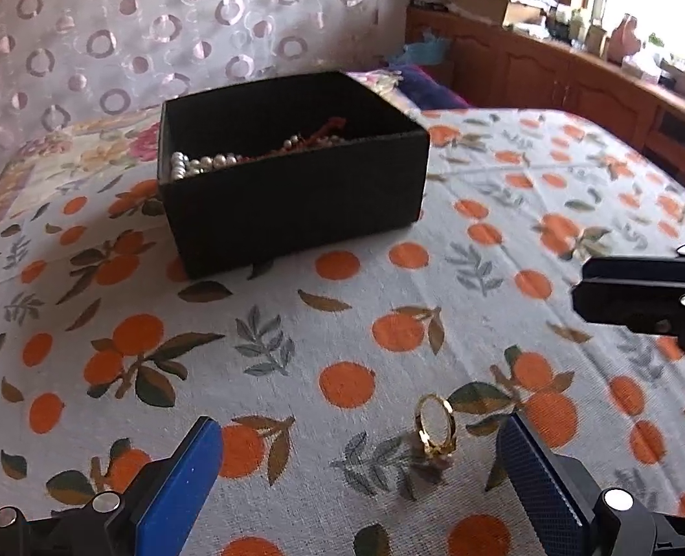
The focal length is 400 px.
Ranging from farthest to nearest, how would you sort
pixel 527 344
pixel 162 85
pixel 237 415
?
pixel 162 85 → pixel 527 344 → pixel 237 415

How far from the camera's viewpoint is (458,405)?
0.461 feet

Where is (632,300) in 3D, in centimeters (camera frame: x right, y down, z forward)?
(10.1, 0.5, 11.3)

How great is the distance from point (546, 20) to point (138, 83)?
76.79 inches

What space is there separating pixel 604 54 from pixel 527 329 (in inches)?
66.90

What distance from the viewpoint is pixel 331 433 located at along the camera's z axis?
134 mm

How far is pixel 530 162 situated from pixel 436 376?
0.223 m

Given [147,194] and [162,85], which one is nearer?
[147,194]

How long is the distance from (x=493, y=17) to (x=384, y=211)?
69.41 inches

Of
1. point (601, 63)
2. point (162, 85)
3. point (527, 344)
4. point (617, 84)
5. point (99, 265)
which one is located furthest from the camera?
point (162, 85)

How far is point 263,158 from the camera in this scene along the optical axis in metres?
0.160

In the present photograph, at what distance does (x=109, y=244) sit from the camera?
213 mm

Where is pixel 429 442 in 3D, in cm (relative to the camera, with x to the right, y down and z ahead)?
(3.0, 5.7, 12.9)

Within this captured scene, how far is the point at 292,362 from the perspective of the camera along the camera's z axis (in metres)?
0.156

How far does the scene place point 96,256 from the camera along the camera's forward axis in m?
0.207

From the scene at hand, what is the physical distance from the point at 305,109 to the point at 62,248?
0.631ft

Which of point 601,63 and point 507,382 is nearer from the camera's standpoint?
point 507,382

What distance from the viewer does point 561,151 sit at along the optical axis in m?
0.309

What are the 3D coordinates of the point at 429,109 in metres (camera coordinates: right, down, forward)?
(0.258, -0.521, 1.122)

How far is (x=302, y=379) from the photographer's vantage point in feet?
0.492

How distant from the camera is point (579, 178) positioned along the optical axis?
0.901 ft

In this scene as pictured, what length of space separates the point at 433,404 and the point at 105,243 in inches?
8.18

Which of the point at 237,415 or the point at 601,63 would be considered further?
the point at 601,63
